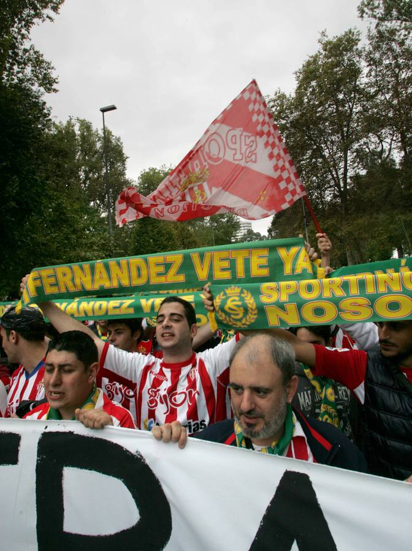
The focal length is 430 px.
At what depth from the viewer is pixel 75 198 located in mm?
28312

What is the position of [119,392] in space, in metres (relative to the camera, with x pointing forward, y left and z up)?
(2.99, 0.60, -0.81)

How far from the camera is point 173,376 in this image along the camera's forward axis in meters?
2.71

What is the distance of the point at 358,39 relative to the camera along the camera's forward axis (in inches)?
759

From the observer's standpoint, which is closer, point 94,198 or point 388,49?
point 388,49

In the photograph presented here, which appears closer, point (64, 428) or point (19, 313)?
point (64, 428)

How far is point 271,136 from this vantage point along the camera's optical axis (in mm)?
4277

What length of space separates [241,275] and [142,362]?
898mm

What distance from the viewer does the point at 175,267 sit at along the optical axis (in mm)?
2615

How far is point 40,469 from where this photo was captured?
2.03 meters

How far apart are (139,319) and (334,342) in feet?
5.55

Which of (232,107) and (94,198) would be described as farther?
(94,198)

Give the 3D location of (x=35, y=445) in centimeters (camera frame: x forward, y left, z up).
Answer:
(205, 81, -81)

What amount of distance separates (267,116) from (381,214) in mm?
16448

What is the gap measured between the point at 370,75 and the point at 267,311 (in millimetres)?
19212

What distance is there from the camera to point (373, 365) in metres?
2.31

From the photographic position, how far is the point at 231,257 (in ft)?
8.32

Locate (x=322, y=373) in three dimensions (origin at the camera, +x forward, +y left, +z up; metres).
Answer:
(2.39, -0.64, -0.54)

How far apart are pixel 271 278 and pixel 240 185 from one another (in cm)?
209

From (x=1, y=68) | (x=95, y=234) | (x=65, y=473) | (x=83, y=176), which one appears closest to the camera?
(x=65, y=473)

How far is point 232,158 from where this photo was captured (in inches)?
177

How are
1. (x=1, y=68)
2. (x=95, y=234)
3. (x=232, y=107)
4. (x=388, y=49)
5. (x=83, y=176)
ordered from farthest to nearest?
1. (x=83, y=176)
2. (x=95, y=234)
3. (x=388, y=49)
4. (x=1, y=68)
5. (x=232, y=107)

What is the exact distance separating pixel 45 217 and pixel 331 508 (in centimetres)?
1337
